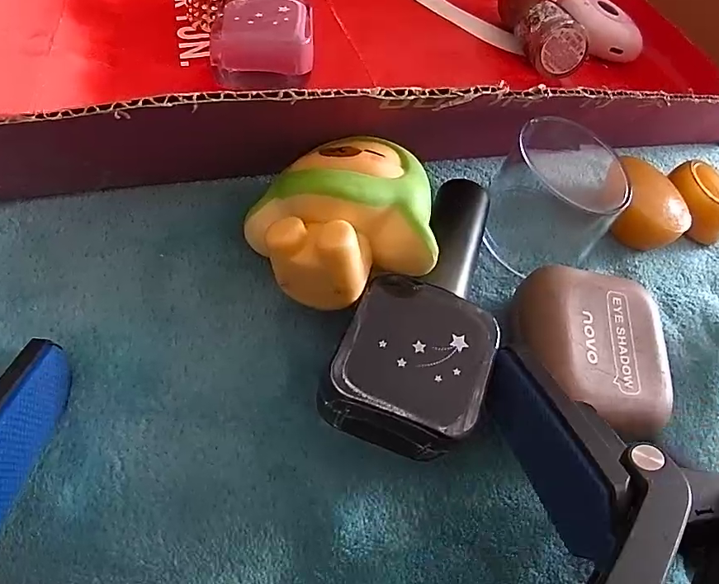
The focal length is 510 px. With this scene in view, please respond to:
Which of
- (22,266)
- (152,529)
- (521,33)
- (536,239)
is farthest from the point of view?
(521,33)

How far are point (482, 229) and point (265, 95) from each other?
0.07m

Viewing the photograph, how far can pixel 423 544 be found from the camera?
4.11 inches

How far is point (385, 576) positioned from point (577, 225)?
0.10 meters

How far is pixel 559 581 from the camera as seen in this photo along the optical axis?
10.4 centimetres

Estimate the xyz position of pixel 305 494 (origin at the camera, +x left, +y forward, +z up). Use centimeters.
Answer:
(1.0, 10.5, -4.4)

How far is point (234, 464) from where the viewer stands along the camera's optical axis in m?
0.10

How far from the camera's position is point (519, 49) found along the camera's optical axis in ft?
0.71

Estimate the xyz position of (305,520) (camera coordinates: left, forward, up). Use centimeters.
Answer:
(1.0, 10.2, -5.0)

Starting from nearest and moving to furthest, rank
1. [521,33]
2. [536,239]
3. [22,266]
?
[22,266]
[536,239]
[521,33]

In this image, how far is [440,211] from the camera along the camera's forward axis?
13.8 cm

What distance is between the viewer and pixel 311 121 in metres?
0.12

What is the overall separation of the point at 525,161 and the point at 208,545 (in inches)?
4.74

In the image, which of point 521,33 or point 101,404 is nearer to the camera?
point 101,404

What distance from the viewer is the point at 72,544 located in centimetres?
8.5

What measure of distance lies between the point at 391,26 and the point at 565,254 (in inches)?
4.92

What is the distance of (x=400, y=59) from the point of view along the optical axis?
7.32 inches

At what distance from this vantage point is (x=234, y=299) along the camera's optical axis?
0.410ft

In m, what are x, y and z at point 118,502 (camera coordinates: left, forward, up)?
(0.048, 0.093, -0.047)

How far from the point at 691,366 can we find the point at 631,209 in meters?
0.06

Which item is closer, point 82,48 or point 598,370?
point 598,370

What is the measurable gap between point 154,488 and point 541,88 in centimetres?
14.0

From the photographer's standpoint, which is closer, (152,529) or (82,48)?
(152,529)
